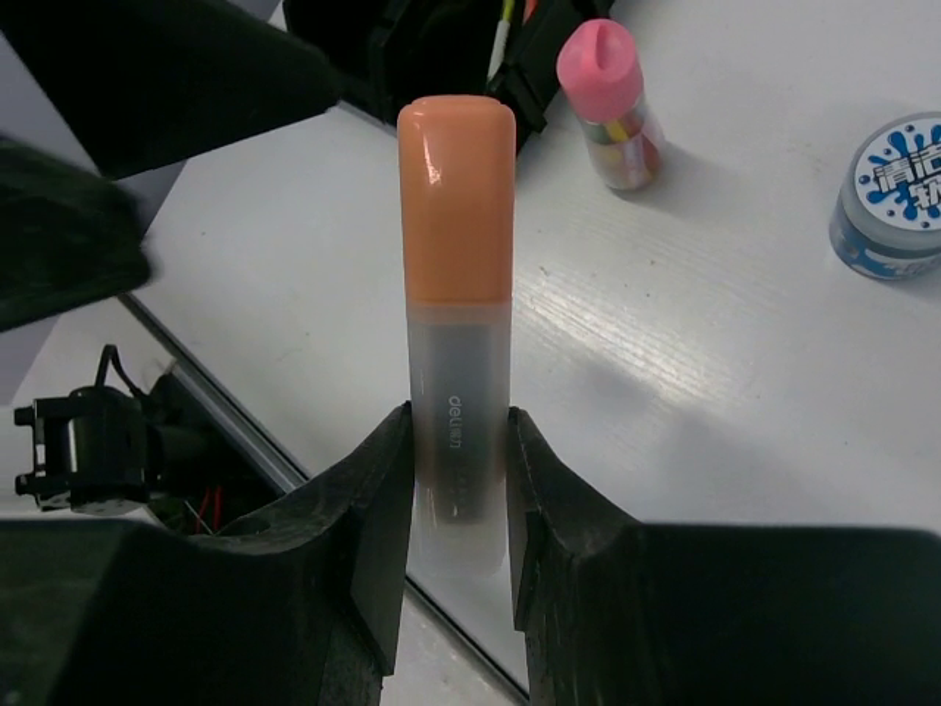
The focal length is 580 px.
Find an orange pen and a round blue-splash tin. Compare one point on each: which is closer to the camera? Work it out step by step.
Orange pen: at (456, 138), depth ≈ 11.0 cm
Round blue-splash tin: at (887, 216), depth ≈ 27.5 cm
Depths: 11.0 < 27.5
Answer: orange pen
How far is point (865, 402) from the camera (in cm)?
32.3
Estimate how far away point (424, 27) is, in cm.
44.2
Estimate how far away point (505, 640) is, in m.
0.38
